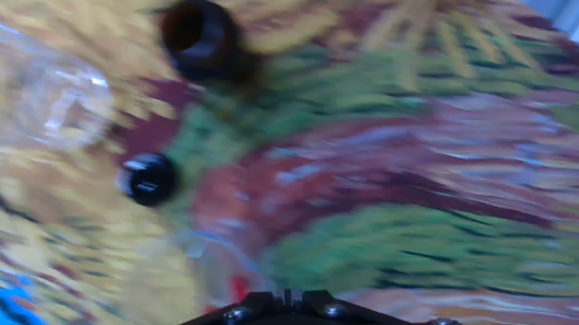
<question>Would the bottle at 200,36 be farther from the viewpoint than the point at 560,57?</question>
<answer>no</answer>
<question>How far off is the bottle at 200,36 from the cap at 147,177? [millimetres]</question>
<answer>143mm</answer>
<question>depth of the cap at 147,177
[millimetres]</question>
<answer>410mm</answer>
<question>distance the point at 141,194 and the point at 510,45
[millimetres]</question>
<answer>317mm</answer>
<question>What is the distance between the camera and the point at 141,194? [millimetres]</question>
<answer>410mm</answer>
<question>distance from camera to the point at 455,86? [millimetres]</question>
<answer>388mm</answer>
